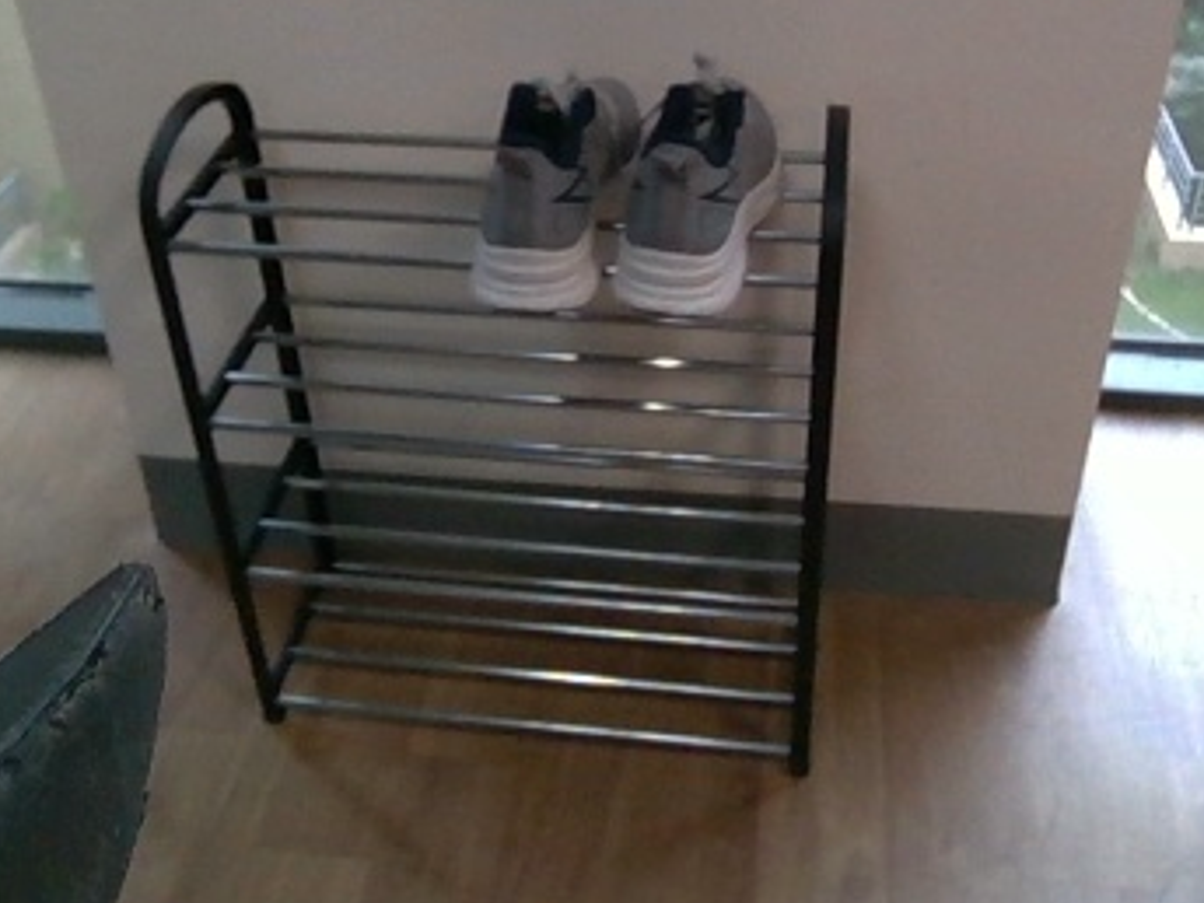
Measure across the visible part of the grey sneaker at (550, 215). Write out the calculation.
True size ~ 16.7 cm
Edge pixels: (530, 311), (579, 81)
Size in pixels = sqrt((579 - 530)**2 + (311 - 81)**2) = 235 px
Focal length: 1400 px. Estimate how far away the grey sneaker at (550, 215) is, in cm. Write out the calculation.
Depth = focal length * true size / size in pixels = 1400 * 16.7 / 235 = 99.5 cm
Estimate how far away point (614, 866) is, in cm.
101.2
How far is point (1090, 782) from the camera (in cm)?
107.0
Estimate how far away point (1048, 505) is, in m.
1.16
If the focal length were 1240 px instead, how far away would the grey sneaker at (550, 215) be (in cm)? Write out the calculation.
Depth = focal length * true size / size in pixels = 1240 * 16.7 / 235 = 88.1 cm
